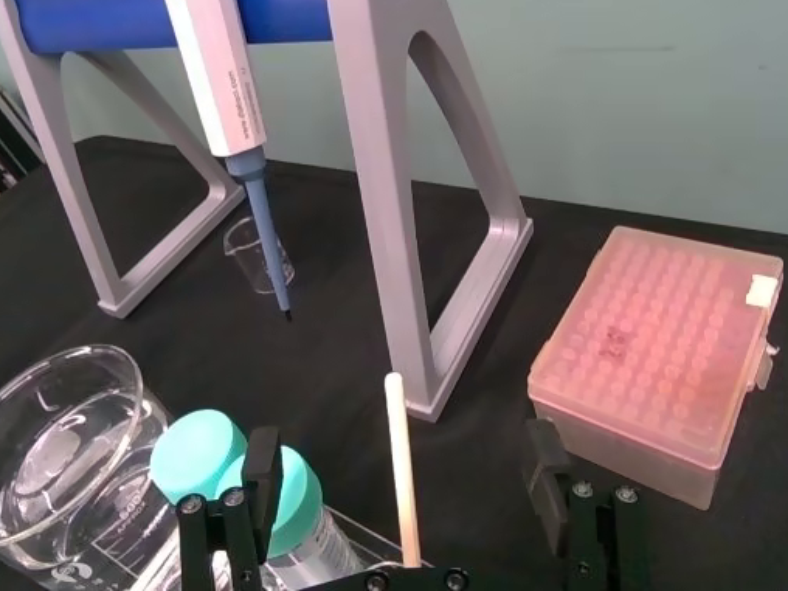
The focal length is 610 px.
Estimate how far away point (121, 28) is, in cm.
34.4
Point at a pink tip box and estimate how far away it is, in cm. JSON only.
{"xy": [652, 359], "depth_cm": 27.9}
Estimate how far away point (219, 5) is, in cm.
26.8
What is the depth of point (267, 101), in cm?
102.6
